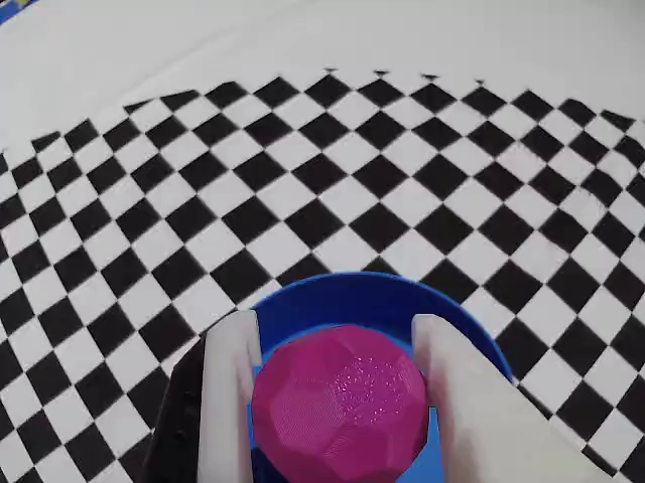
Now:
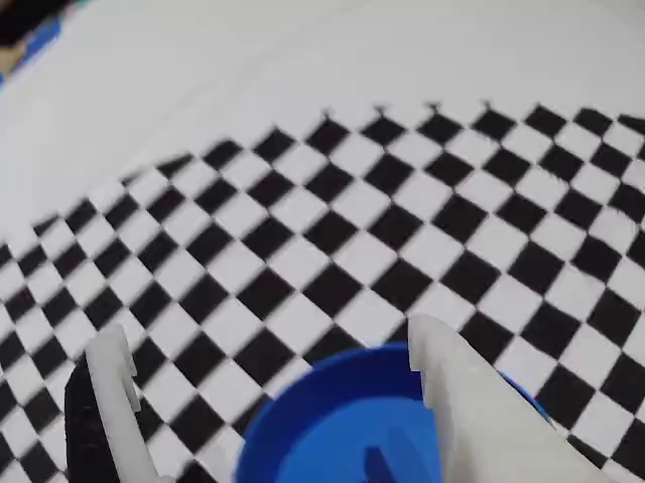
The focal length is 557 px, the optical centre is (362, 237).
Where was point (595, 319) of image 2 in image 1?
[554, 283]
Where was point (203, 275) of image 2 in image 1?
[193, 198]
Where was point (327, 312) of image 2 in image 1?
[307, 243]
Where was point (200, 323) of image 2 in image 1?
[184, 241]
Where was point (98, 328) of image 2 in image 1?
[83, 238]
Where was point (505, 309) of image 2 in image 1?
[473, 262]
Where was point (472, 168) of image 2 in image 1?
[459, 136]
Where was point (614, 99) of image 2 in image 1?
[601, 94]
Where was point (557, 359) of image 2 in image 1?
[516, 314]
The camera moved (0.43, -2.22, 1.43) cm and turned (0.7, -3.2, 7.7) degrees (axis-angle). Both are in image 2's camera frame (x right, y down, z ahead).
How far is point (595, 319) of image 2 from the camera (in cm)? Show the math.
In image 1: (554, 283)
Lens distortion: too large to triangulate
Depth ≈ 20.1 cm
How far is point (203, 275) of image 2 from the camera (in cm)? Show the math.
In image 1: (193, 198)
Lens distortion: too large to triangulate
Depth ≈ 23.6 cm
